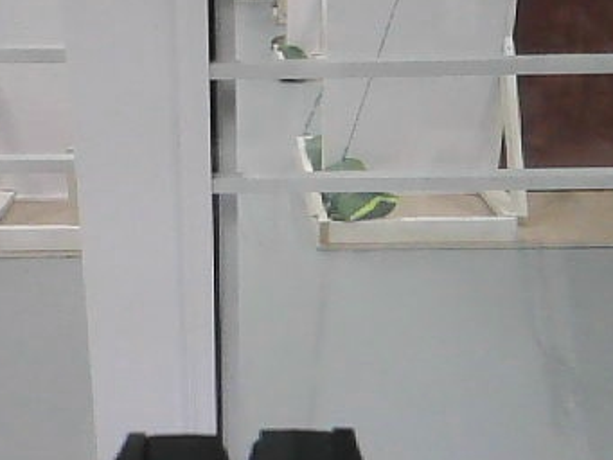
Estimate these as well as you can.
Query: Guess how far the spot at (103, 385) is from the lens.
(a) 1.07 metres
(b) 0.54 metres
Result: (b) 0.54 metres
Query: Between the spot at (214, 168) and the spot at (128, 61), what's the distance?
(a) 0.02 metres
(b) 0.08 metres
(c) 0.01 metres
(d) 0.04 metres
Result: (b) 0.08 metres
Query: Give me the depth of the spot at (608, 191).
(a) 0.31 metres
(b) 0.53 metres
(c) 0.18 metres
Result: (b) 0.53 metres
Query: Let me know whether the spot at (275, 184) is farther from the camera than 0.2 metres.
(a) No
(b) Yes
Result: (b) Yes
